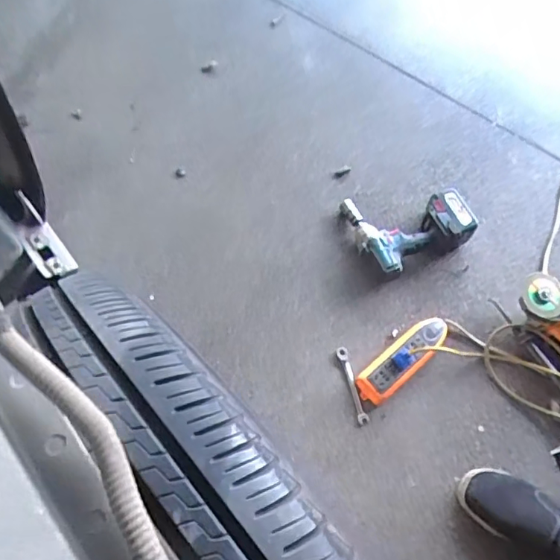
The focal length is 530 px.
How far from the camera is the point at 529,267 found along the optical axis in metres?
1.199

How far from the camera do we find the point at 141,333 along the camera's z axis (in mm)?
434

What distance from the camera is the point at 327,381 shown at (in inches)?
42.27

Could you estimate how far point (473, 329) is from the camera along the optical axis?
1.124 m

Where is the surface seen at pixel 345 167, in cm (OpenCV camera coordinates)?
(15.4, -26.7, 125.7)

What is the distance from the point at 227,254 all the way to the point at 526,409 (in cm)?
69.8

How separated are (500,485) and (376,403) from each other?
0.259m

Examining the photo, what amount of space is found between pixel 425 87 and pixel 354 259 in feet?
1.777

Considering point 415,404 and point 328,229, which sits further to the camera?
point 328,229

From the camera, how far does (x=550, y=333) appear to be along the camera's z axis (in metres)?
1.095

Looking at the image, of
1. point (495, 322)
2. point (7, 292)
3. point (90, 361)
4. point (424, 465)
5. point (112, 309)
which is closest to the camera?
point (90, 361)

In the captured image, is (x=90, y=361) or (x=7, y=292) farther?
(x=7, y=292)

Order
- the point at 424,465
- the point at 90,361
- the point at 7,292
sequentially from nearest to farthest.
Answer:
the point at 90,361
the point at 7,292
the point at 424,465

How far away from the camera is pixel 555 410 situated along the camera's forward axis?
1.061 meters

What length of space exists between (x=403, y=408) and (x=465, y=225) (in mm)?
413

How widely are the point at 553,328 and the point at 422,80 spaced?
726 mm

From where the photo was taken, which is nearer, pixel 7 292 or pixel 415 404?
pixel 7 292

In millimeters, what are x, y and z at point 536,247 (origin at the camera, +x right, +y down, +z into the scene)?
(588, -74, 1217)

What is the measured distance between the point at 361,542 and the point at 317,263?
556 mm

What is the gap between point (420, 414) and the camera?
1.057 meters

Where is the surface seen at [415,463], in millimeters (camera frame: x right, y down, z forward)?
(259, 352, 1018)

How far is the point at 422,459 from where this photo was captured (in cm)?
102.3

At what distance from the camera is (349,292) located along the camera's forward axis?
45.09 inches
